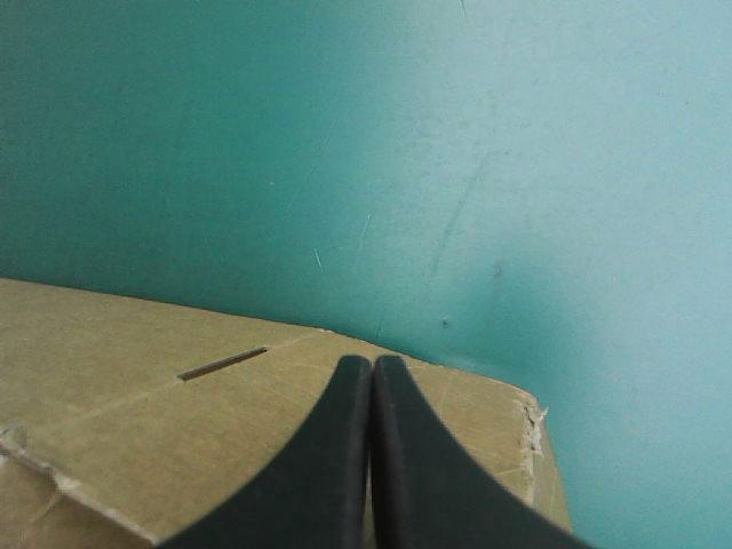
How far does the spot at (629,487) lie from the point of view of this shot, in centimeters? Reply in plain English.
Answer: It's 25.8 cm away.
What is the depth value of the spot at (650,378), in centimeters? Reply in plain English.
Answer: Estimated at 25.9 cm.
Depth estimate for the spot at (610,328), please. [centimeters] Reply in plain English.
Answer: It's about 26.5 cm away.
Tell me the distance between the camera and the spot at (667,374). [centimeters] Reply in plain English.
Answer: 25.7 cm from the camera.
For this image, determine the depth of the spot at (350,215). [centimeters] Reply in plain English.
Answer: Estimated at 30.1 cm.
